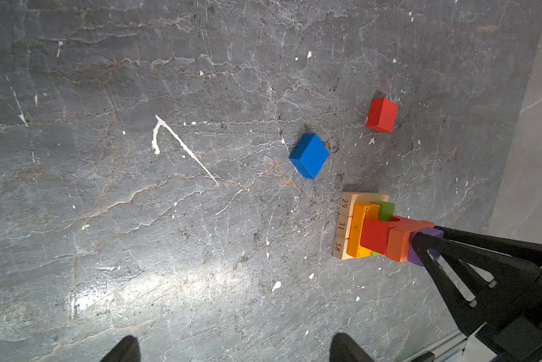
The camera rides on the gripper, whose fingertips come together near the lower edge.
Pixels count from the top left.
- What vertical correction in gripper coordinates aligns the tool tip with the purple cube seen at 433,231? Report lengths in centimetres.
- down 4.5 cm
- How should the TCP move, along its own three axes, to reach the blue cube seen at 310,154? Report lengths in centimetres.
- right 7.4 cm, up 2.0 cm, forward 17.4 cm
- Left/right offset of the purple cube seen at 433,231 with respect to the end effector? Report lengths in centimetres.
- right 19.7 cm
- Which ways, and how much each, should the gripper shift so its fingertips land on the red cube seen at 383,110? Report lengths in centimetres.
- right 16.9 cm, up 5.0 cm, forward 23.5 cm
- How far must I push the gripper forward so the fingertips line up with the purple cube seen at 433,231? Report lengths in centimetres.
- 14.8 cm
